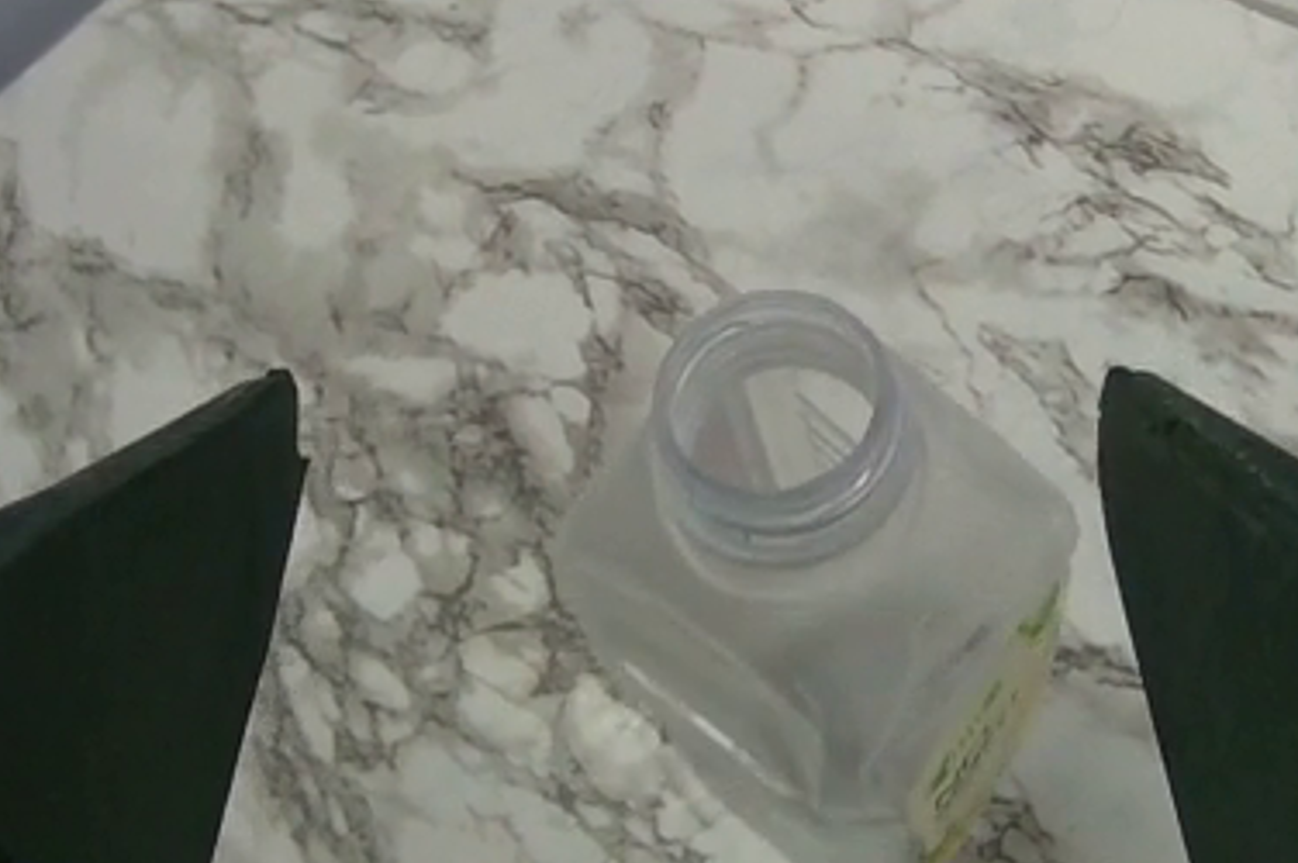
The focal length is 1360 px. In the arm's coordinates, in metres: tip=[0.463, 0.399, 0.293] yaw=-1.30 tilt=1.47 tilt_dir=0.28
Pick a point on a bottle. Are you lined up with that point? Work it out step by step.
Bottle: at (816, 571)
Where the gripper would land, going straight down: (778, 632)
Gap right in the image: about 0.007 m
Gap up in the image: about 0.005 m
Image right, in the arm's axes = (cos(yaw), sin(yaw)) = (cos(-1.30), sin(-1.30)) = (0.267, -0.964)
Image up, in the arm's axes = (-sin(yaw), cos(yaw)) = (0.964, 0.267)
Move = gap right * image right + gap up * image up = 0.007 * (0.267, -0.964) + 0.005 * (0.964, 0.267) = (0.007, -0.005) m
New position = tip + move = (0.463, 0.399) + (0.007, -0.005) = (0.470, 0.394) m
Distance to move = sqrt(0.007^2 + (-0.005)^2) = 0.009 m
Lined up (within 0.02 m)? 0.009 < 0.02, so yes
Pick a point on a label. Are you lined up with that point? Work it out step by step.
Label: at (978, 750)
Where the gripper would land, going straight down: (778, 632)
Gap right in the image: about 0.031 m
Gap up in the image: about -0.004 m
Image right, in the arm's axes = (cos(yaw), sin(yaw)) = (cos(-1.30), sin(-1.30)) = (0.267, -0.964)
Image up, in the arm's axes = (-sin(yaw), cos(yaw)) = (0.964, 0.267)
Move = gap right * image right + gap up * image up = 0.031 * (0.267, -0.964) + (-0.004) * (0.964, 0.267) = (0.004, -0.031) m
New position = tip + move = (0.463, 0.399) + (0.004, -0.031) = (0.467, 0.368) m
Distance to move = sqrt(0.004^2 + (-0.031)^2) = 0.031 m
Lined up (within 0.02 m)? 0.031 >= 0.02, so no
